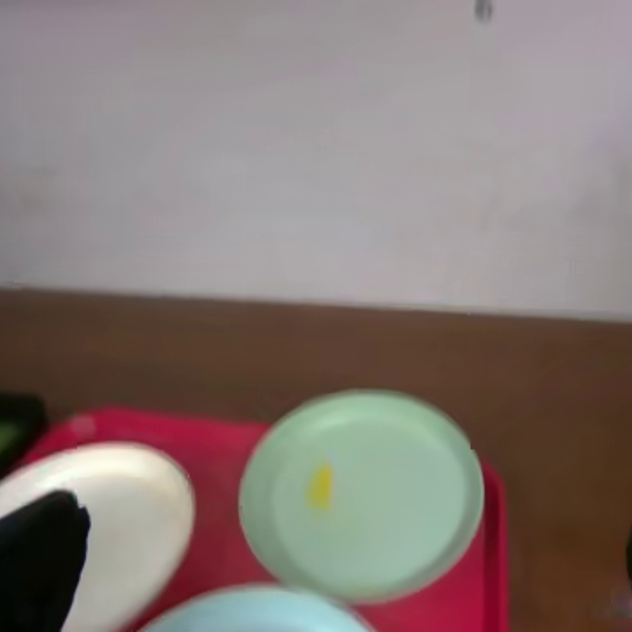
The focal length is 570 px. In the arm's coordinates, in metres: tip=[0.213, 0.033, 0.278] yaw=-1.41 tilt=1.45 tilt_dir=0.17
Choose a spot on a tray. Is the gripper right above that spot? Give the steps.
Tray: at (497, 529)
Going straight down, the gripper lands: below the image
Gap right in the image ≈ 0.087 m
Gap up in the image ≈ 0.205 m
Image right, in the arm's axes = (cos(yaw), sin(yaw)) = (cos(-1.41), sin(-1.41)) = (0.160, -0.987)
Image up, in the arm's axes = (-sin(yaw), cos(yaw)) = (0.987, 0.160)
Move = gap right × image right + gap up × image up = 0.087 × (0.160, -0.987) + 0.205 × (0.987, 0.160) = (0.216, -0.053) m
New position = tip + move = (0.213, 0.033) + (0.216, -0.053) = (0.429, -0.020) m
Distance to move = √(0.216² + (-0.053)²) = 0.222 m
Lined up (within 0.02 m)? 0.222 ≥ 0.02, so no
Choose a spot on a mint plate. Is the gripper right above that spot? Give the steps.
Mint plate: at (359, 497)
Going straight down, the gripper lands: below the image
Gap right in the image ≈ -0.013 m
Gap up in the image ≈ 0.242 m
Image right, in the arm's axes = (cos(yaw), sin(yaw)) = (cos(-1.41), sin(-1.41)) = (0.160, -0.987)
Image up, in the arm's axes = (-sin(yaw), cos(yaw)) = (0.987, 0.160)
Move = gap right × image right + gap up × image up = -0.013 × (0.160, -0.987) + 0.242 × (0.987, 0.160) = (0.237, 0.052) m
New position = tip + move = (0.213, 0.033) + (0.237, 0.052) = (0.450, 0.085) m
Distance to move = √(0.237² + 0.052²) = 0.243 m
Lined up (within 0.02 m)? 0.243 ≥ 0.02, so no
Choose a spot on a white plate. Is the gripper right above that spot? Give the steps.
White plate: at (104, 511)
Going straight down, the gripper lands: below the image
Gap right in the image ≈ -0.219 m
Gap up in the image ≈ 0.241 m
Image right, in the arm's axes = (cos(yaw), sin(yaw)) = (cos(-1.41), sin(-1.41)) = (0.160, -0.987)
Image up, in the arm's axes = (-sin(yaw), cos(yaw)) = (0.987, 0.160)
Move = gap right × image right + gap up × image up = -0.219 × (0.160, -0.987) + 0.241 × (0.987, 0.160) = (0.203, 0.255) m
New position = tip + move = (0.213, 0.033) + (0.203, 0.255) = (0.416, 0.288) m
Distance to move = √(0.203² + 0.255²) = 0.326 m
Lined up (within 0.02 m)? 0.326 ≥ 0.02, so no
